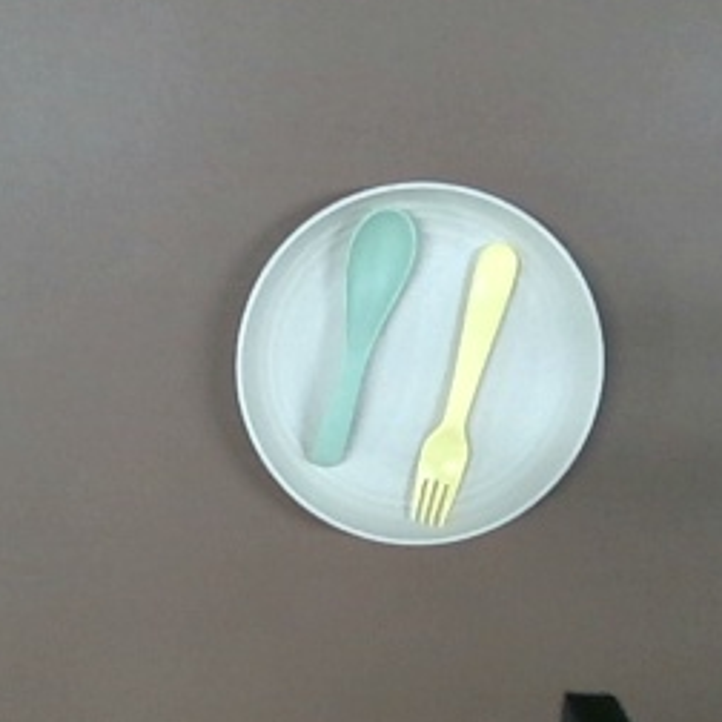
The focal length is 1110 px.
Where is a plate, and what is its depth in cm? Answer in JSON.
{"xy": [557, 356], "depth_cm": 62.1}
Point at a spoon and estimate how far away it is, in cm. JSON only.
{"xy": [362, 333], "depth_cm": 61.1}
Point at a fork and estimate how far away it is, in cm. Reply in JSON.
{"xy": [462, 382], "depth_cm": 61.8}
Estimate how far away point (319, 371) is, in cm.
62.3
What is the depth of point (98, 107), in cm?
60.6
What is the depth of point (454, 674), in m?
0.65
